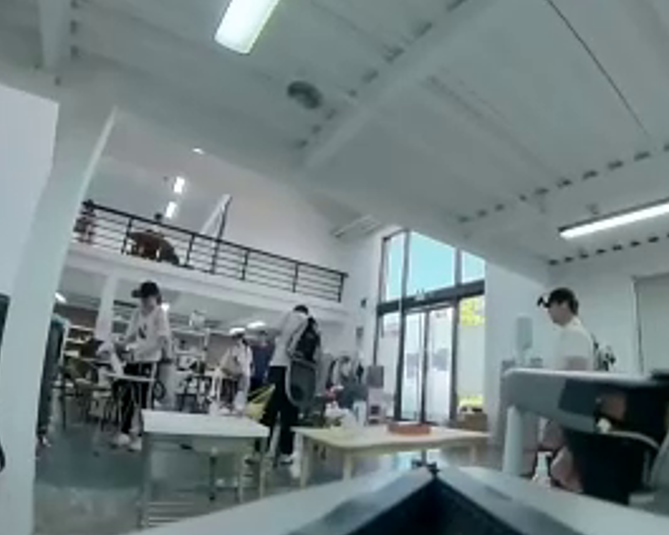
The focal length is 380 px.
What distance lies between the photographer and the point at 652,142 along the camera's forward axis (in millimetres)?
1943

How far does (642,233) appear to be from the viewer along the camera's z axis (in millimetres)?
3090

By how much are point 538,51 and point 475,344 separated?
342.0cm

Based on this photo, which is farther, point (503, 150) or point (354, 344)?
point (354, 344)

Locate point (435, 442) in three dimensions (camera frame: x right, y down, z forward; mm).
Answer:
(655, 1214, 2371)

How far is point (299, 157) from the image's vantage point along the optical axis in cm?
294.6

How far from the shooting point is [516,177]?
110.27 inches

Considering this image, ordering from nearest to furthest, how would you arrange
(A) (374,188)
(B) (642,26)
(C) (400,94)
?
(B) (642,26)
(C) (400,94)
(A) (374,188)

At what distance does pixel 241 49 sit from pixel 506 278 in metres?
3.708

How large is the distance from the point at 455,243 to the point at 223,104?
243.4 centimetres

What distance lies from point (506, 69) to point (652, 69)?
824 millimetres

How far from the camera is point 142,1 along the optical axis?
186.1 cm

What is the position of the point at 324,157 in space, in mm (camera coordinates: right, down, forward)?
(-90, -812, 2803)

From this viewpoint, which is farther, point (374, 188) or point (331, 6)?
point (374, 188)

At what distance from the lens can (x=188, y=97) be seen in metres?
2.551

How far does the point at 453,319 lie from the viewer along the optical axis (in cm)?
448.1

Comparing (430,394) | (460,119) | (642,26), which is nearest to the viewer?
(642,26)

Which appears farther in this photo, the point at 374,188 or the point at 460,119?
the point at 374,188

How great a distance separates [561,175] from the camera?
2.600m

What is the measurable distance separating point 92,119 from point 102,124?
7.2cm

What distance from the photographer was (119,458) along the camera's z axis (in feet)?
8.364

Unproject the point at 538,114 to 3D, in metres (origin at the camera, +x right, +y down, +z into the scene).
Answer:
(1.252, -1.006, 2.087)

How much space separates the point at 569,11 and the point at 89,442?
4208mm
